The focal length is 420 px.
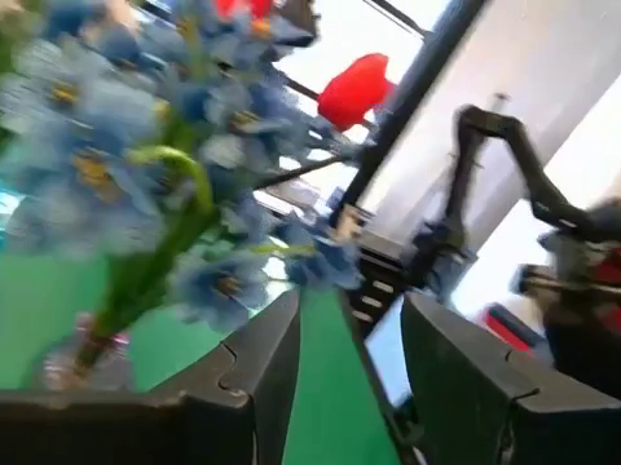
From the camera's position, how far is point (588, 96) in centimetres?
308.2

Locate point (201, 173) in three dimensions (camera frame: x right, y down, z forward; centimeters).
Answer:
(-3.9, -2.1, 15.0)

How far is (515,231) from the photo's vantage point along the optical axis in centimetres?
309.8

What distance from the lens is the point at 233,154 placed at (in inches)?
6.07

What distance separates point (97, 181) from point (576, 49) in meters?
3.676

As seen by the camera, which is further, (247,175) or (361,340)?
(361,340)

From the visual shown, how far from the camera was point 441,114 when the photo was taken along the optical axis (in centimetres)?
326.8

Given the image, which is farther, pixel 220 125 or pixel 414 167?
pixel 414 167

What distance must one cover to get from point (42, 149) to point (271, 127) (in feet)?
0.300

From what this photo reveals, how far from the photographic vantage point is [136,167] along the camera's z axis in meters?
0.090

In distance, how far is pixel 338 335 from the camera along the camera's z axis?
628 millimetres

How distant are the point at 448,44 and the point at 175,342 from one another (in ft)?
2.003

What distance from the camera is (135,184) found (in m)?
0.092

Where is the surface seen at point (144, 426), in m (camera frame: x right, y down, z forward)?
(-0.014, 0.017, 0.035)

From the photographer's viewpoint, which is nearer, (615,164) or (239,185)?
(239,185)

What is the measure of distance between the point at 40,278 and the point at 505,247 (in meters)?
3.207

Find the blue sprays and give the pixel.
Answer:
(145, 142)

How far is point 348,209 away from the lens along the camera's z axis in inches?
32.12
